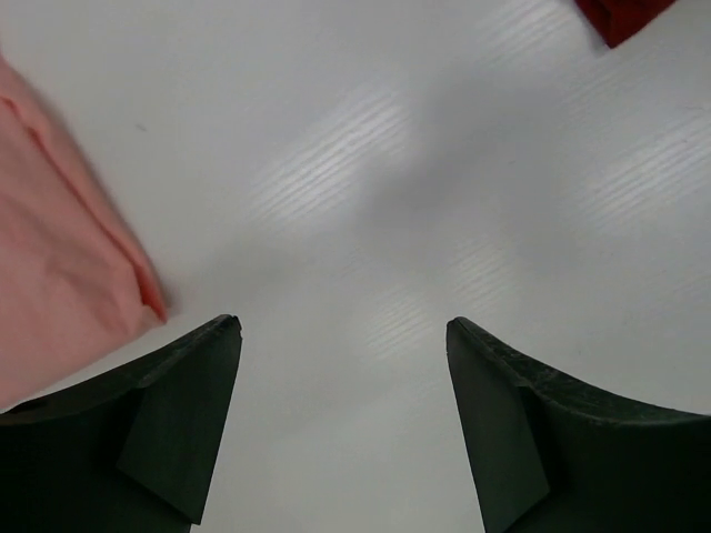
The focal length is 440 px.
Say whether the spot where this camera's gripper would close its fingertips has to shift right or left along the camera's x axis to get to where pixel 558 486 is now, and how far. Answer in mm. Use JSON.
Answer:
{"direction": "right", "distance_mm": 37}

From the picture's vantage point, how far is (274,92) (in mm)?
244

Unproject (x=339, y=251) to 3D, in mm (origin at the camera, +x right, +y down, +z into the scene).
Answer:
(-12, -13, 269)

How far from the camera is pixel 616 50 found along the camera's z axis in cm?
21.4

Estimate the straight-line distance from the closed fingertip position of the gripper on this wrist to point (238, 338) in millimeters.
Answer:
36

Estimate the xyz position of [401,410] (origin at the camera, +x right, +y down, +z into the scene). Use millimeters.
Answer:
(30, 95, 299)

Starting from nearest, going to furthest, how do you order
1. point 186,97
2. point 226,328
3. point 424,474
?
point 226,328 < point 186,97 < point 424,474

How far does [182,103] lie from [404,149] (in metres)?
0.133

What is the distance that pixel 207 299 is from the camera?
293 mm

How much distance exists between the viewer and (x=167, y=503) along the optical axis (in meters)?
0.094

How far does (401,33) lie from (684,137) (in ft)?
0.511

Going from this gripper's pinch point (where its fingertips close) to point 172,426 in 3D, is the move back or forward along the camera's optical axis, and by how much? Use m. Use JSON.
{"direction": "back", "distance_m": 0.053}

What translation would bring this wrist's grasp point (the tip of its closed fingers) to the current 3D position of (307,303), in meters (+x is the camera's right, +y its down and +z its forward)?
(-0.028, 0.004, 0.134)

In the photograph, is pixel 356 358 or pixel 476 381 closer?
pixel 476 381

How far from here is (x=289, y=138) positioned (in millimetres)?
251

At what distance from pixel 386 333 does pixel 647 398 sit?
0.168m

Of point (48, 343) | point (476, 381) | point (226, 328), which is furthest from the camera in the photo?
point (48, 343)

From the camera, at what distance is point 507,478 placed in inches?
3.50

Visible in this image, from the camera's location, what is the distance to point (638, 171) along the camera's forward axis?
23.0 centimetres

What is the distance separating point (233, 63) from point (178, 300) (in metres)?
0.156

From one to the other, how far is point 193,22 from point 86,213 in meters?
0.131

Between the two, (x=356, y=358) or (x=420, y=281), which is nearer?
(x=420, y=281)

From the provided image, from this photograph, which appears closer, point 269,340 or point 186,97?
point 186,97

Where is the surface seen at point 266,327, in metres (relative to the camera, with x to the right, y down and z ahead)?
(-0.062, 0.037, 0.293)

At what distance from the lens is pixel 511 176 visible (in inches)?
9.45

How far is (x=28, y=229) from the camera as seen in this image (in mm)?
256

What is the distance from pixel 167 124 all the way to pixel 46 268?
113mm
